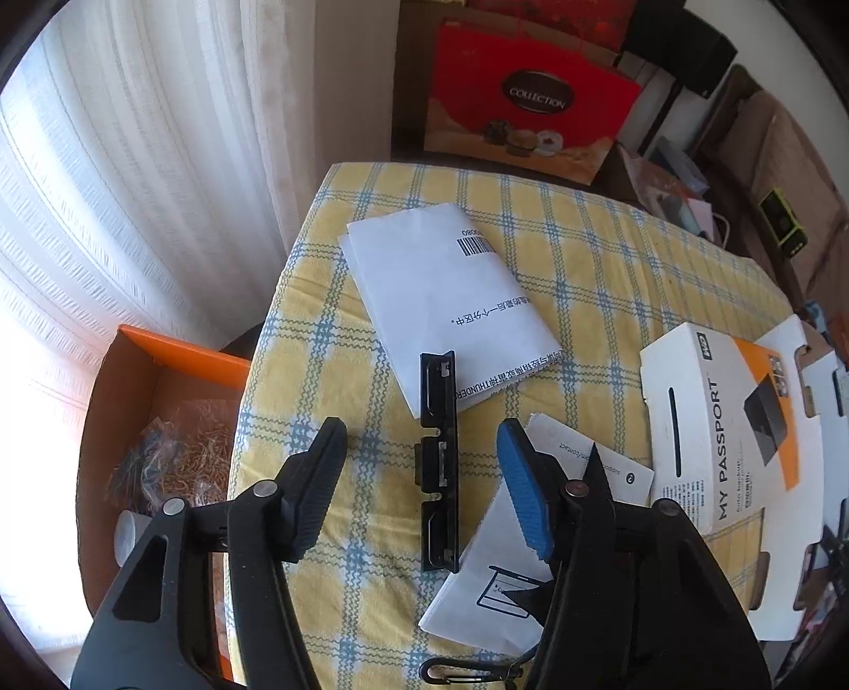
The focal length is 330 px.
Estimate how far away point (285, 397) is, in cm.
13.1
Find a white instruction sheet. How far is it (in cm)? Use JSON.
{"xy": [434, 286], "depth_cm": 15.3}
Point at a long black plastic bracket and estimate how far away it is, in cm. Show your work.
Pixel: (438, 458)
Edges: (415, 461), (458, 461)
Apparent size = 458 - 415 = 43 px
Actual size ≈ 1.6 cm
Depth = focal length · actual size / apparent size = 330 · 1.6 / 43 = 12.3 cm
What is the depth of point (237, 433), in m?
0.13
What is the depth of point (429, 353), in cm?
14.0
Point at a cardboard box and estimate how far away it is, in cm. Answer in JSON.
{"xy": [526, 101], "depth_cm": 38.6}
